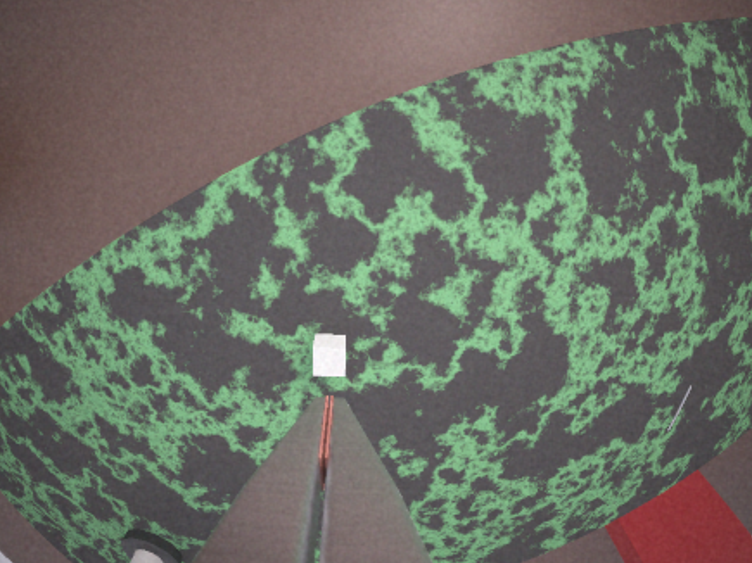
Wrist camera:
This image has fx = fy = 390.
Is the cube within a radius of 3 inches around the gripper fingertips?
No
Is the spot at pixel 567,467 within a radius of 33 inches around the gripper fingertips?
Yes
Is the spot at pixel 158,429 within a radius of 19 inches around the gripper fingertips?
Yes
